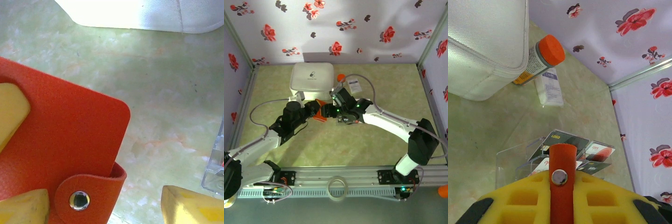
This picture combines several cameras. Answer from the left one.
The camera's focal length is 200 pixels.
<question>offset fingertips→the card holder at (x=55, y=135), gripper frame, all three axes</question>
<answer>0.9 in to the left, 1.1 in up, 0.4 in forward</answer>
